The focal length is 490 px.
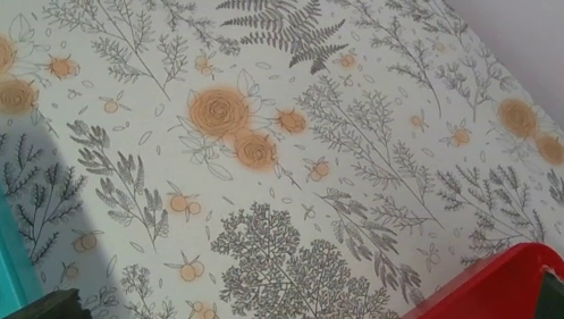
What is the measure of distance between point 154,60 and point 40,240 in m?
0.152

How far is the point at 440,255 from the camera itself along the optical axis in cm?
35.8

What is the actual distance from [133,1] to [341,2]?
0.181 meters

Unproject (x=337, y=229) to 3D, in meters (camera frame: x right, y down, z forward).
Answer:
(0.041, 0.051, 0.352)

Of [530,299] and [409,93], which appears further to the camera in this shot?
[409,93]

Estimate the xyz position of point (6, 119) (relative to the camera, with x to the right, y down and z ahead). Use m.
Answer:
(-0.187, -0.027, 0.342)

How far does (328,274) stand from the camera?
337 millimetres

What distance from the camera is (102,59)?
0.374 metres

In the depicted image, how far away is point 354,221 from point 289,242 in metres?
0.051

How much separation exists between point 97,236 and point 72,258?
1.9cm

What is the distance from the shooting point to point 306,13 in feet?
1.405

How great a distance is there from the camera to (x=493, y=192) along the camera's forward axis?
0.388m

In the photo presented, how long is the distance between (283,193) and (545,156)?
238 millimetres

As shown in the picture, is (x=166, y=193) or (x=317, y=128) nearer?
(x=166, y=193)

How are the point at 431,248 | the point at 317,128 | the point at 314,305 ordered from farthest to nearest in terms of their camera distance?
the point at 317,128
the point at 431,248
the point at 314,305

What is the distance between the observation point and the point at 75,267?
31.2 centimetres

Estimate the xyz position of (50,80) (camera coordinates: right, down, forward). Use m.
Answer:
(-0.166, -0.057, 0.359)

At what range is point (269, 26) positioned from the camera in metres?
0.414

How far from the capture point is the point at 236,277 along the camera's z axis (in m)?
0.326

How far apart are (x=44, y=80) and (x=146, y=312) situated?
18.2cm

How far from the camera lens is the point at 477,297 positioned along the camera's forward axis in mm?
346

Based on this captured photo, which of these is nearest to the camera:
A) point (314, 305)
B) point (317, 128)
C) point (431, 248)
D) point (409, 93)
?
point (314, 305)

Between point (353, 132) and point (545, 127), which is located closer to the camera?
point (353, 132)
